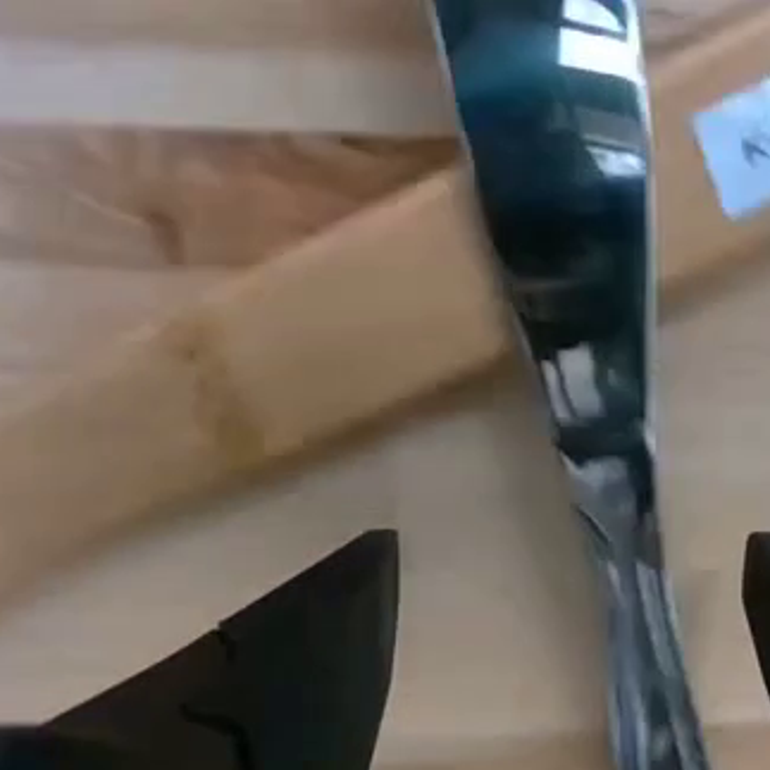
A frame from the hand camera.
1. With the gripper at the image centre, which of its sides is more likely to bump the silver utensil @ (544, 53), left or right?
right
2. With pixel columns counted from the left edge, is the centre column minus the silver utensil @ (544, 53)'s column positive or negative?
negative
